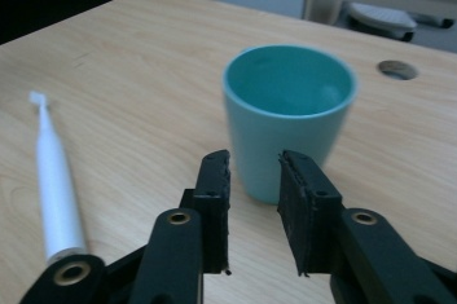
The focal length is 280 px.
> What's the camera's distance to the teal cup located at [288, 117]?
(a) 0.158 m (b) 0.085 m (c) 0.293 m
a
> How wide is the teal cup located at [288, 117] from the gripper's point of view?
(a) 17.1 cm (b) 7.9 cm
b
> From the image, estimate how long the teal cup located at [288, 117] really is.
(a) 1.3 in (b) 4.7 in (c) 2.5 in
b
